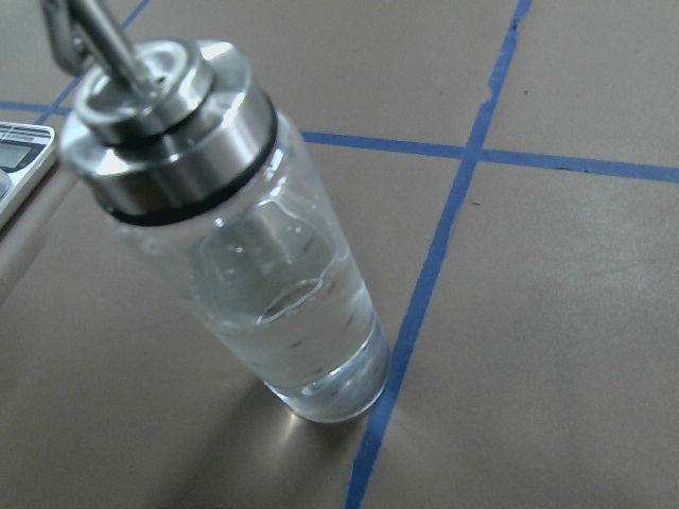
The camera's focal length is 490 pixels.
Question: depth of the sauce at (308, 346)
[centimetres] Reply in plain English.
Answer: The distance between the lens and the sauce at (308, 346) is 17.7 centimetres.

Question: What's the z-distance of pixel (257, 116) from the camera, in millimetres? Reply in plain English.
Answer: Pixel (257, 116) is at a depth of 119 millimetres.

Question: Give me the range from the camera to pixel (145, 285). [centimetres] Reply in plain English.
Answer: The camera sees pixel (145, 285) at a depth of 31.1 centimetres.

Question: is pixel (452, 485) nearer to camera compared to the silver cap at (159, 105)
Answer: no

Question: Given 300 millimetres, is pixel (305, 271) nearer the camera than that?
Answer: yes

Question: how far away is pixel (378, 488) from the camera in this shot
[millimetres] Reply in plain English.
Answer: The estimated depth of pixel (378, 488) from the camera is 214 millimetres.

